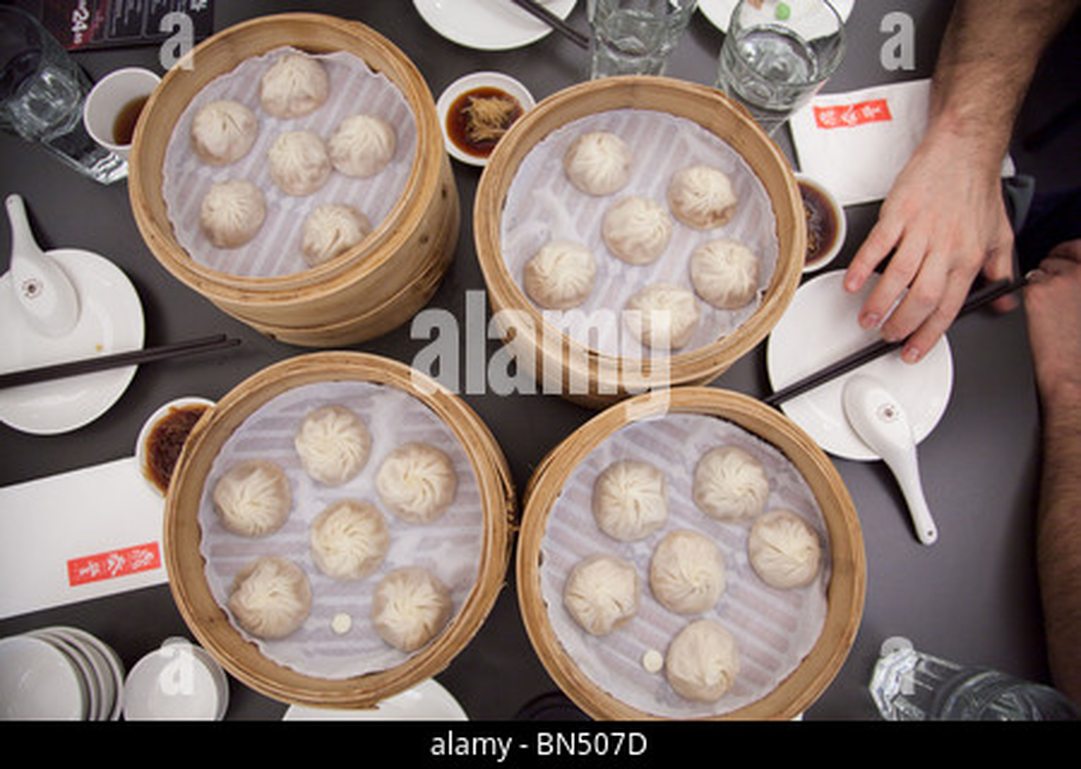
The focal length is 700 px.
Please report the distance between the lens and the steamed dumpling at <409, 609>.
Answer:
44.2 cm.
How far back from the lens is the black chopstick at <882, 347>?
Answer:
50.5 cm.
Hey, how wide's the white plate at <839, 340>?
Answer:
13.6 cm.
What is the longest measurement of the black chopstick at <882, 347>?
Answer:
20.9 cm.
